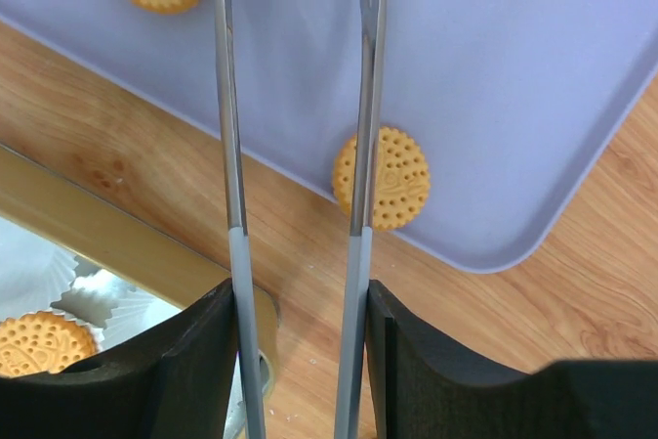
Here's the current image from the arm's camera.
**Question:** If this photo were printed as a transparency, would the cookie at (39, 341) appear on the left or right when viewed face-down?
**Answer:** right

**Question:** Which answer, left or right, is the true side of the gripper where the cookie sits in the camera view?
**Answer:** left

